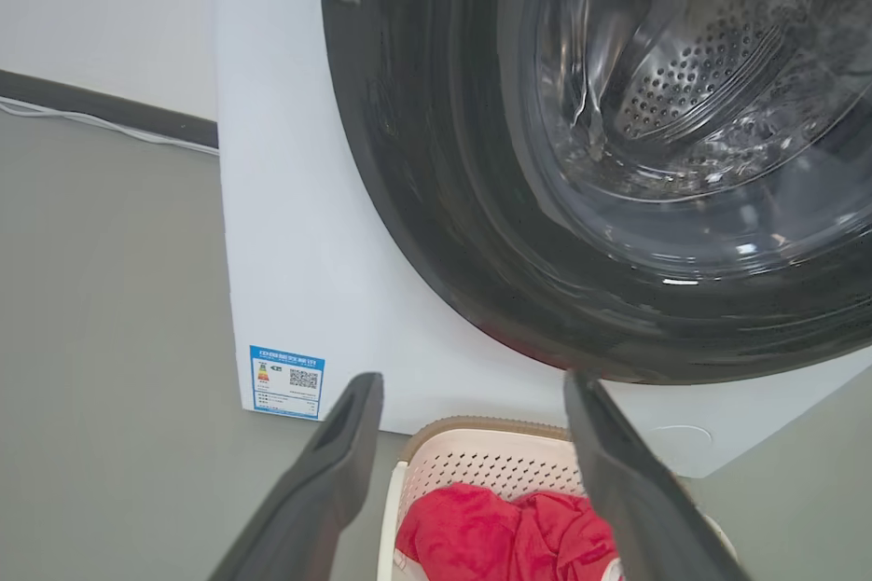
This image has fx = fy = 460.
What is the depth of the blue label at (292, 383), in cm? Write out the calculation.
Real span ≈ 7.2 cm
Edges: (251, 378), (322, 387)
Span in pixels = √((322 - 251)² + (387 - 378)²) = 72 px
Depth = focal length · real span / span in pixels = 460 · 7.2 / 72 = 46.0 cm
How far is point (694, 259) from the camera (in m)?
0.406
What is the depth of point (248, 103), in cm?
27.2
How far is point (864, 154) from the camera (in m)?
0.360
